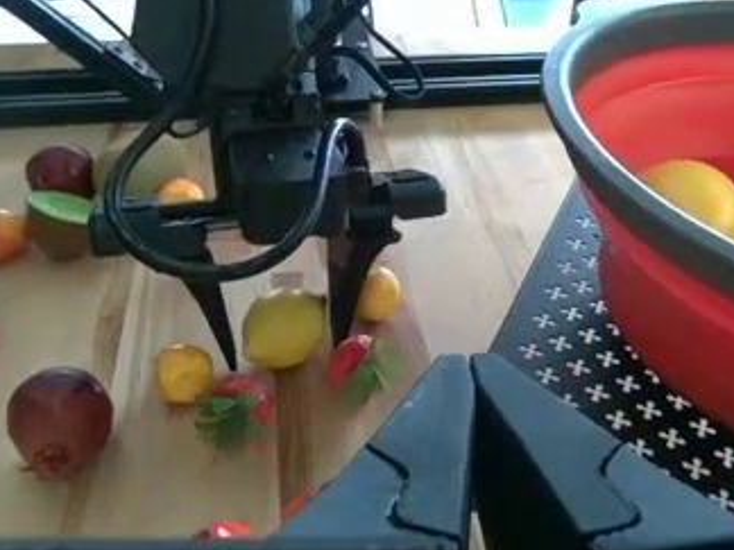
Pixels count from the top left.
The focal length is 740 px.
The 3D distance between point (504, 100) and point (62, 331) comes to 43.1 centimetres.
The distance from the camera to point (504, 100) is 67.3 centimetres.
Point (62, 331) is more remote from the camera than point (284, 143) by 10.5 centimetres.
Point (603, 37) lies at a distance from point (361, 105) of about 42.3 centimetres.
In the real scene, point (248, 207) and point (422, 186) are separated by 10.9 centimetres, point to point.
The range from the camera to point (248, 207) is 32.3 centimetres.
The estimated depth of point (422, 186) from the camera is 39.3 centimetres.
